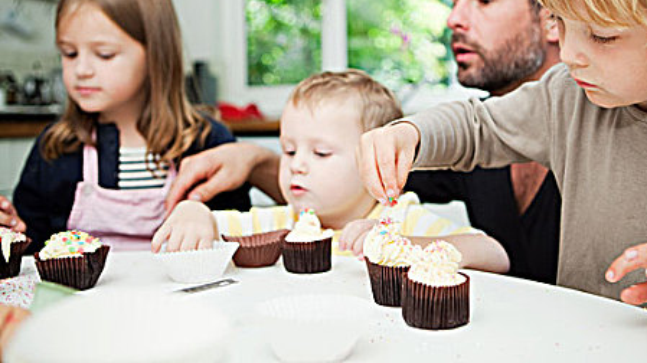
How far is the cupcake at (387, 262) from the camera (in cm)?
93.0
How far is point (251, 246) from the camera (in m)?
1.105
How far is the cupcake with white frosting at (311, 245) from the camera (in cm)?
107.2
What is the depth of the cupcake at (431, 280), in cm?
79.9
